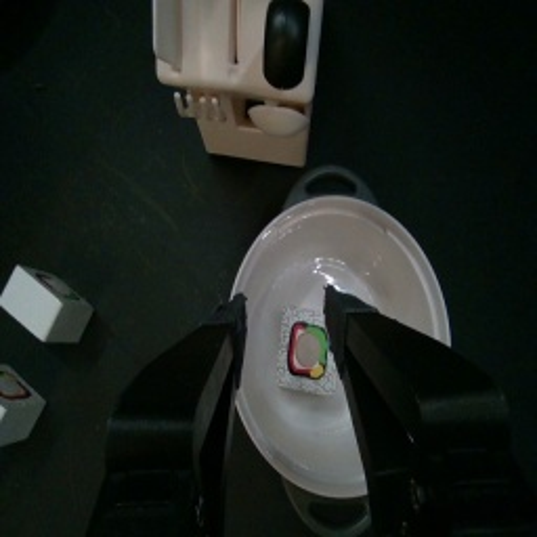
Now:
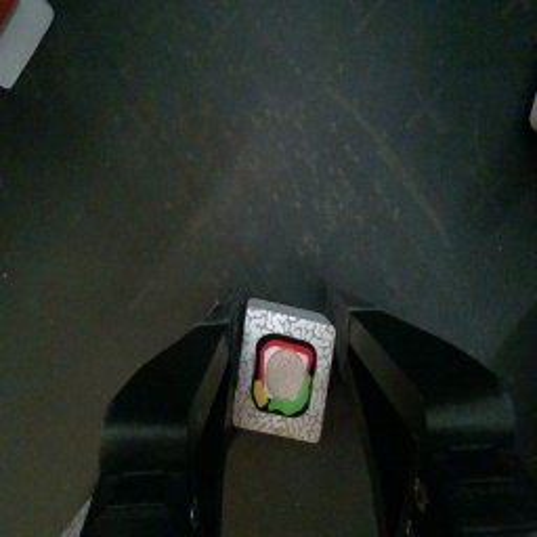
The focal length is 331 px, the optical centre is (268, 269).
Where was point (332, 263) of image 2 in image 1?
[107, 258]
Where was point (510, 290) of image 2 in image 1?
[215, 246]
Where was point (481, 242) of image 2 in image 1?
[194, 222]
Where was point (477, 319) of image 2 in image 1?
[198, 269]
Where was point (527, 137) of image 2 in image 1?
[213, 158]
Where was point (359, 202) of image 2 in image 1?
[121, 218]
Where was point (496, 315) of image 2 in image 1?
[208, 264]
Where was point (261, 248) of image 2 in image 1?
[64, 261]
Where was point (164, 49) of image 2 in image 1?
out of view
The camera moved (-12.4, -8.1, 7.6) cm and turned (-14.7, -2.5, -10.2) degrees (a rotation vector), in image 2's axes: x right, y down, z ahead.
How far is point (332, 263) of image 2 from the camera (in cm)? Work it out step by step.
Same point in image 1: (107, 258)
Lens distortion: small
Corrected for the turn = (107, 258) rotated by (14.7, 2.5, 10.2) degrees = (129, 143)
Shift in x = 129 - 332 = -203 px
Pixels from centre = 129 - 268 = -139 px
Depth = (focal length × move right - pixels from centre × move ahead) / shift = (331 × (-12.4) - (-139) × 7.6) / (-203) = (-4104.4 - (-1056.4)) / (-203) = -3048 / (-203) = 15.0 cm
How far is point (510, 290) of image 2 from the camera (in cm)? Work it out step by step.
Same point in image 1: (215, 246)
Lens distortion: small, but non-square pixels can throw off triangulation
Estimated depth ≈ 14.1 cm
